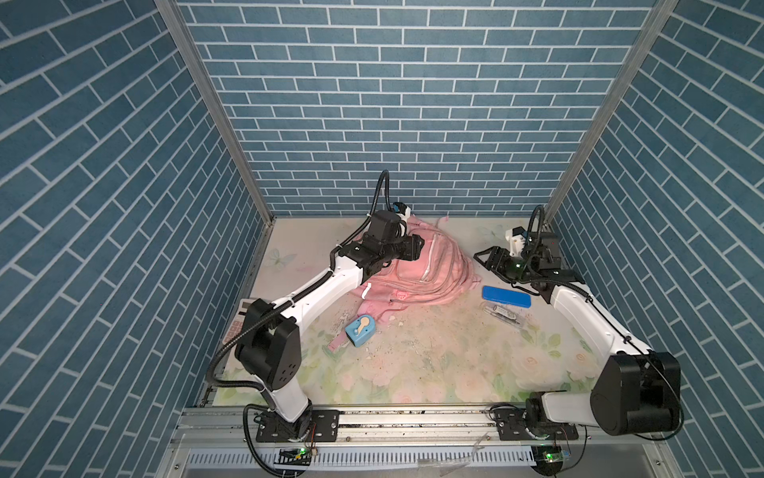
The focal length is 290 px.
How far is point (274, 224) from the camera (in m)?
1.225
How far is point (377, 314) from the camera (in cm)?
92.9
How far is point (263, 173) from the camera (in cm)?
111.1
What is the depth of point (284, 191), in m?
1.173
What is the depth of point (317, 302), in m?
0.508
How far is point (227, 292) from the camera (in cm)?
98.0
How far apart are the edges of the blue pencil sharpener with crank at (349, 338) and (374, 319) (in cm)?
8.8
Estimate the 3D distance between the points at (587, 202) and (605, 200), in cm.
8.2
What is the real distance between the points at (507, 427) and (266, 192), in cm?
113.5
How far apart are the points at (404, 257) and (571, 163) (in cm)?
76.1
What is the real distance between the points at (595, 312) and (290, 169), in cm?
102.8
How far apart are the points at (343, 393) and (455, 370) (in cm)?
32.3
